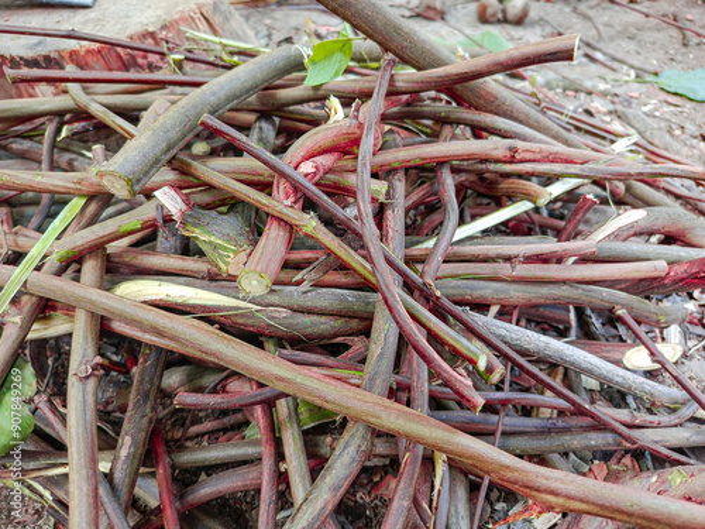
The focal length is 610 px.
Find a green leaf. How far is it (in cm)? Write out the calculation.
Pixel: (329, 61)
Edges: (306, 85), (348, 38)
Span in pixels = sqrt((348 - 306)^2 + (85 - 38)^2) = 63 px
True span: about 5.6 cm
Distance = focal length * true span / span in pixels = 610 * 5.6 / 63 = 54.2 cm
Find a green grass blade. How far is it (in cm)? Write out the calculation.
Pixel: (506, 212)
Edges: (415, 247), (587, 181)
Span in pixels = sqrt((587 - 415)^2 + (247 - 181)^2) = 184 px
True span: about 17.1 cm
Distance = focal length * true span / span in pixels = 610 * 17.1 / 184 = 56.7 cm
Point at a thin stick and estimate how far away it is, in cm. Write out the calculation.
Pixel: (439, 298)
Edges: (210, 120), (688, 459)
Span in pixels = sqrt((688 - 210)^2 + (459 - 120)^2) = 586 px
True span: about 43.2 cm
Distance = focal length * true span / span in pixels = 610 * 43.2 / 586 = 45.0 cm
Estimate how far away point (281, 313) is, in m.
0.467
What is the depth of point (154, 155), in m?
0.448
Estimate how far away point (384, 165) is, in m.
0.525
